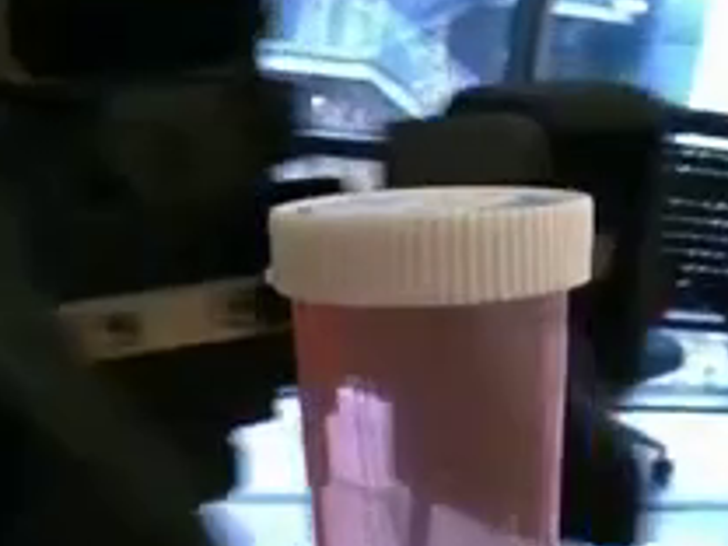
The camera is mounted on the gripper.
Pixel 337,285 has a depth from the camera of 0.092 m.
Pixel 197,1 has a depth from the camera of 0.192 m.
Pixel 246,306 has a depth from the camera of 0.172 m.
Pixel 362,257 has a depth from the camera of 0.090 m.
